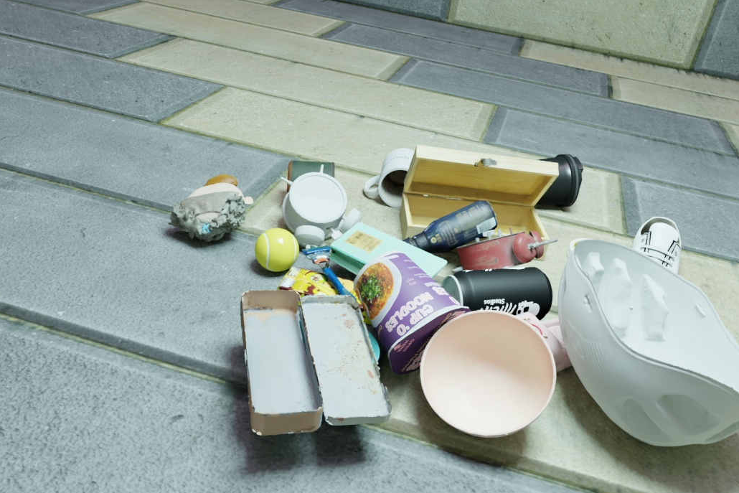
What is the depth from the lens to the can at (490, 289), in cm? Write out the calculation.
Edges: (442, 281), (553, 295)
Real span parallel to the image plane ≈ 16.0 cm
Span in pixels = √((553 − 442)² + (295 − 281)²) = 112 px
Focal length ≈ 660 px
Depth = focal length × real span / span in pixels = 660 × 16.0 / 112 = 94.3 cm
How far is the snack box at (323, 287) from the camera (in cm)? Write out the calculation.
Edges: (279, 283), (361, 303)
Real span parallel to the image plane ≈ 12.1 cm
Span in pixels = √((361 − 279)² + (303 − 283)²) = 84 px
Depth = focal length × real span / span in pixels = 660 × 12.1 / 84 = 95.1 cm
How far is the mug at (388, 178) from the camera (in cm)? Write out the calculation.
Edges: (403, 148), (388, 206)
Real span parallel to the image plane ≈ 11.5 cm
Span in pixels = √((403 − 388)² + (206 − 148)²) = 60 px
Depth = focal length × real span / span in pixels = 660 × 11.5 / 60 = 126.5 cm
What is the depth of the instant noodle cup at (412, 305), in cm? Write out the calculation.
Edges: (356, 276), (429, 341)
Real span parallel to the image plane ≈ 12.3 cm
Span in pixels = √((429 − 356)² + (341 − 276)²) = 98 px
Depth = focal length × real span / span in pixels = 660 × 12.3 / 98 = 82.8 cm
